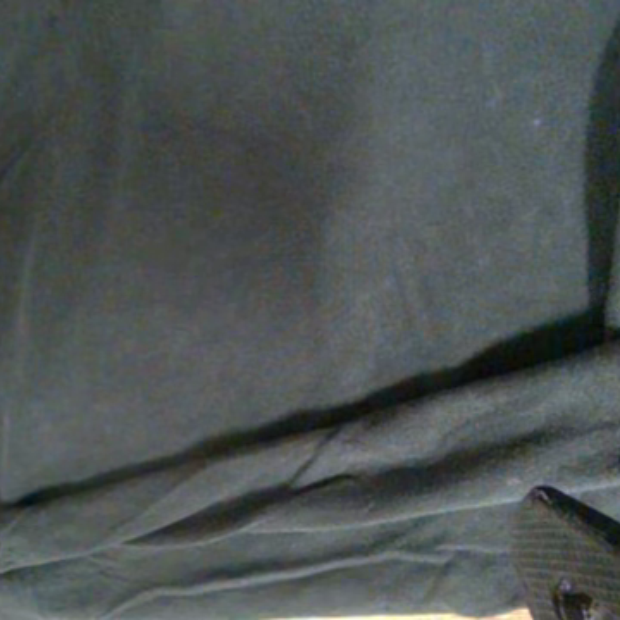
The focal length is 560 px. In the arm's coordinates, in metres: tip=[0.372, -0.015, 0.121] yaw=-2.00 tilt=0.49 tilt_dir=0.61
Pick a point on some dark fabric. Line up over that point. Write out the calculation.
Dark fabric: at (260, 274)
Spot straight below the gripper: (399, 341)
Error right in the image ≈ -0.057 m
Error up in the image ≈ 0.022 m
Image right, in the arm's axes = (cos(yaw), sin(yaw)) = (cos(-2.00), sin(-2.00)) = (-0.416, -0.909)
Image up, in the arm's axes = (-sin(yaw), cos(yaw)) = (0.909, -0.416)
Move = error right · image right + error up · image up = -0.057 · (-0.416, -0.909) + 0.022 · (0.909, -0.416) = (0.044, 0.043) m
Goal = tip + move = (0.372, -0.015) + (0.044, 0.043) = (0.416, 0.028) m
Distance to move = √(0.044² + 0.043²) = 0.062 m
Lined up to begin with (within 0.02 m)? 0.062 ≥ 0.02, so no
